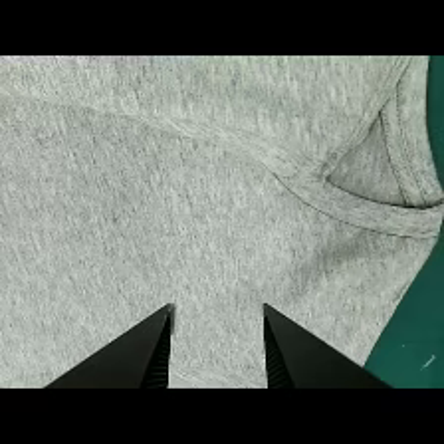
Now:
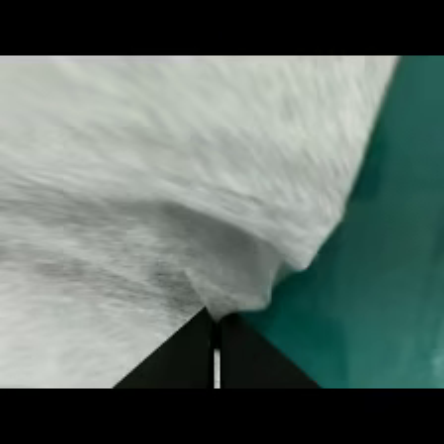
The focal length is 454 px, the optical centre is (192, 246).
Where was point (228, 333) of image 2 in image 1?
on the gripper
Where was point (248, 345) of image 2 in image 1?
on the gripper
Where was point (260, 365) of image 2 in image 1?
on the gripper
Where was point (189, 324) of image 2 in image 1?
on the gripper
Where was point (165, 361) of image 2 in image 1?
on the gripper
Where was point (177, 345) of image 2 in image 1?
on the gripper
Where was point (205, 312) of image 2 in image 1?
on the gripper
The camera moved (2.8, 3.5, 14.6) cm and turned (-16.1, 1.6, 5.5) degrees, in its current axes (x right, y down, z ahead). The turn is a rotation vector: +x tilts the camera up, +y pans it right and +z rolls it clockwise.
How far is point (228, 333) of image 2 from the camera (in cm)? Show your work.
Match in image 1: it moves with the camera, so can't triangulate
Estimated depth ≈ 13.8 cm
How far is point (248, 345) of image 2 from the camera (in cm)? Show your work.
Match in image 1: it moves with the camera, so can't triangulate
Estimated depth ≈ 12.8 cm
